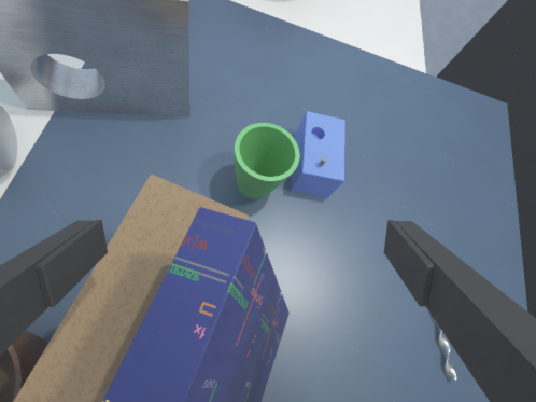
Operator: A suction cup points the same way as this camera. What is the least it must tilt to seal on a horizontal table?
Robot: 25°
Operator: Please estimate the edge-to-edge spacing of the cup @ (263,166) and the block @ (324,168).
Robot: 0.011 m
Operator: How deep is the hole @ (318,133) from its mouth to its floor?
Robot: 0.010 m
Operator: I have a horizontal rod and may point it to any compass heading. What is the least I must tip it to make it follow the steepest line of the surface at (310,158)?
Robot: 0°
